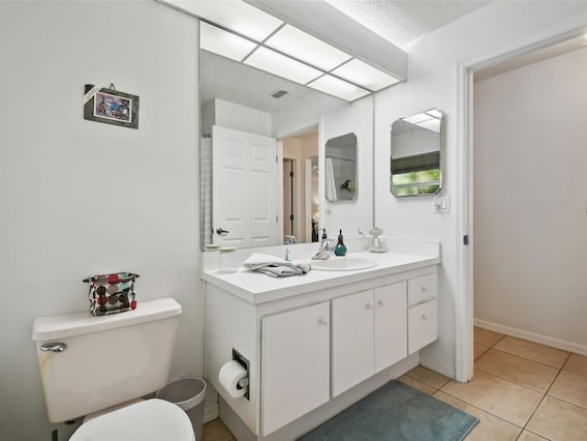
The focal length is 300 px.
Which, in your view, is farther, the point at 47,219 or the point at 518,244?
the point at 518,244

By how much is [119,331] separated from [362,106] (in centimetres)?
235

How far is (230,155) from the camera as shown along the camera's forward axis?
183cm

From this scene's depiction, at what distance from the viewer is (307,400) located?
1.40 metres

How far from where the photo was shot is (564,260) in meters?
2.46

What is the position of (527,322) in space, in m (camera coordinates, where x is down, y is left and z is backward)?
(0.92, -2.12, -2.66)

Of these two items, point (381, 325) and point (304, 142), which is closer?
point (381, 325)

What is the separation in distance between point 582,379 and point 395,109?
2.33 meters

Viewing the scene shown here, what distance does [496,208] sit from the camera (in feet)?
9.43

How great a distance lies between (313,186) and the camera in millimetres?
2288

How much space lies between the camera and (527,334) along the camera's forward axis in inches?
104

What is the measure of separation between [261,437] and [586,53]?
11.5 feet

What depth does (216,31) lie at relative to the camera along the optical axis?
1698mm

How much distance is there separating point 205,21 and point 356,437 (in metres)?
2.31

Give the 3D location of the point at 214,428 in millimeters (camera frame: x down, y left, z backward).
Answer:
(1118, 423, -1664)

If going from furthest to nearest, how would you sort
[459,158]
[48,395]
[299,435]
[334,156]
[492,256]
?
[492,256]
[334,156]
[459,158]
[299,435]
[48,395]

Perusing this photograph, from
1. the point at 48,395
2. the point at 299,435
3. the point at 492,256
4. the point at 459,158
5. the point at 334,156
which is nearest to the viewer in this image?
the point at 48,395

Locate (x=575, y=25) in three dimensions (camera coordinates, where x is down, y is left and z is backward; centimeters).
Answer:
(-105, -152, -157)

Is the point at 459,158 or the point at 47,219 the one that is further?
the point at 459,158

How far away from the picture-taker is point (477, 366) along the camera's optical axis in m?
2.22

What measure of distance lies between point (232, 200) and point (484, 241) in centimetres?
257

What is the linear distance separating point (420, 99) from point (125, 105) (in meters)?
1.96

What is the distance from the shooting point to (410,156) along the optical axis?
7.62 ft
